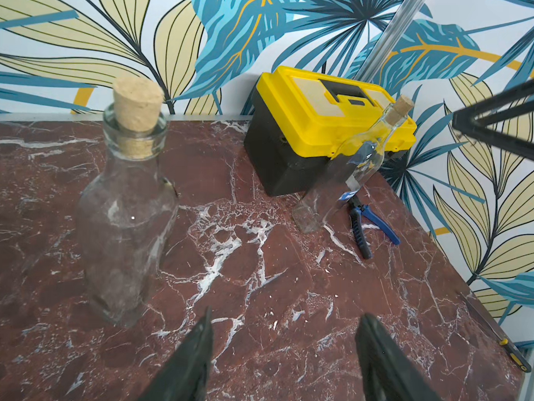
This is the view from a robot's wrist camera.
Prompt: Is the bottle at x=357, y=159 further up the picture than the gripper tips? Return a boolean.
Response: True.

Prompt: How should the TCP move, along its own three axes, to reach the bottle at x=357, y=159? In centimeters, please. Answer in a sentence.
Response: Go 10.7cm to the right, 6.5cm down and 29.3cm forward.

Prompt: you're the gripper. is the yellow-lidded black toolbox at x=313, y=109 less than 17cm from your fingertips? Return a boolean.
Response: false

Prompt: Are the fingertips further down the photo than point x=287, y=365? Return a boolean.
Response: False.

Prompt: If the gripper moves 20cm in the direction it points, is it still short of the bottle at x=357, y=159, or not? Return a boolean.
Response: true

